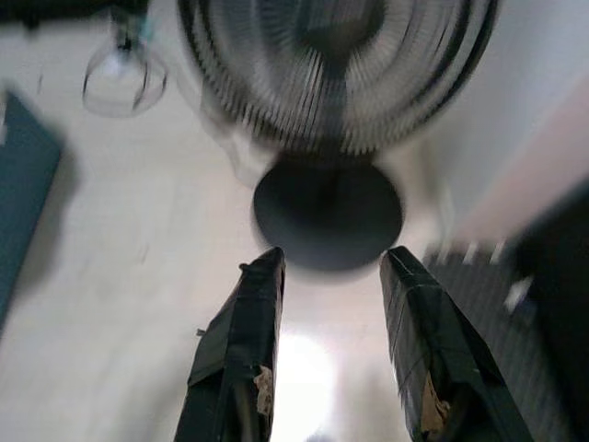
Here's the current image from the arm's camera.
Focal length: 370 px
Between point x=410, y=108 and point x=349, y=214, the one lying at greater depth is point x=349, y=214.
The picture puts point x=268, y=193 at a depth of eighty-two centimetres.
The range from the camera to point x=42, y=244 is eighty-three centimetres.
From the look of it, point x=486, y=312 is sixty-seven centimetres from the camera.
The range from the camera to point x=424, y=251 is seventy-five centimetres.
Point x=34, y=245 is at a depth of eighty-three centimetres.
